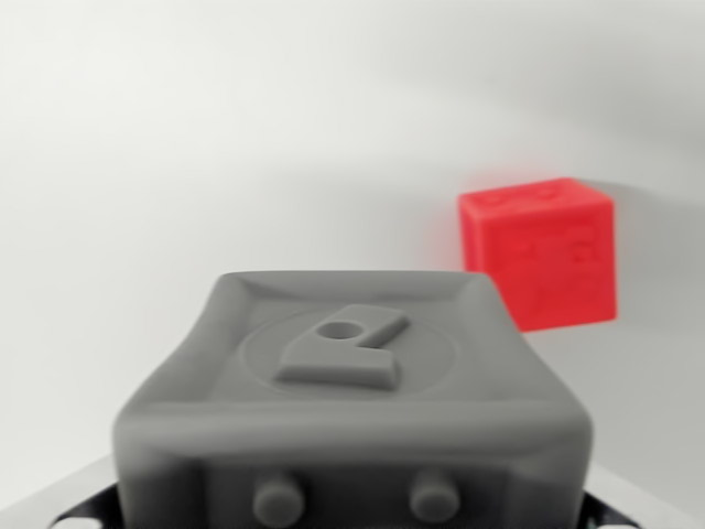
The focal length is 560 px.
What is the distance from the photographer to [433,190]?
27.5cm

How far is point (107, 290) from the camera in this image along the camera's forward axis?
0.952ft

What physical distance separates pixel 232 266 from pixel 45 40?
0.436ft

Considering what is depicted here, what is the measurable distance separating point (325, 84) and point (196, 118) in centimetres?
6.3

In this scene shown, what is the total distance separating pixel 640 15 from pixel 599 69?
28 millimetres

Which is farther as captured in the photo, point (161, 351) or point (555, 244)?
point (161, 351)

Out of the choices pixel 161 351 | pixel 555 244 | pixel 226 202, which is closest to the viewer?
pixel 555 244

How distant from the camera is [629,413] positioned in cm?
31.0

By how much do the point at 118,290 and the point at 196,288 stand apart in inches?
1.59

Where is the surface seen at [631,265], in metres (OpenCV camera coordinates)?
(0.137, -0.001, 0.285)

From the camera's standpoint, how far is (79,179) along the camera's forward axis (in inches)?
10.79

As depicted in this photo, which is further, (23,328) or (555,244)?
(23,328)

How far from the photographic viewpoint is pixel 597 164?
0.889ft

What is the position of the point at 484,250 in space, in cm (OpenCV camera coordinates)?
(5.1, -0.6, 23.1)

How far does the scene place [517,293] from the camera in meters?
0.236

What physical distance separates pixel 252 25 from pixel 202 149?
0.061 m

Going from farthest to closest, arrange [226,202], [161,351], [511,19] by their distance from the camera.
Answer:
[161,351] > [226,202] > [511,19]

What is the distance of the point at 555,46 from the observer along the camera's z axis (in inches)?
10.09

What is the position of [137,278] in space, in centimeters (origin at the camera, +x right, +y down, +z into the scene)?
(-11.5, 0.6, 28.8)

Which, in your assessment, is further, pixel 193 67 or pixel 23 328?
pixel 23 328

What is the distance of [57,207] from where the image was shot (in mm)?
278

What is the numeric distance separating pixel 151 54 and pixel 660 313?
0.282 meters

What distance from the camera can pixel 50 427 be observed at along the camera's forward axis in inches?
12.33
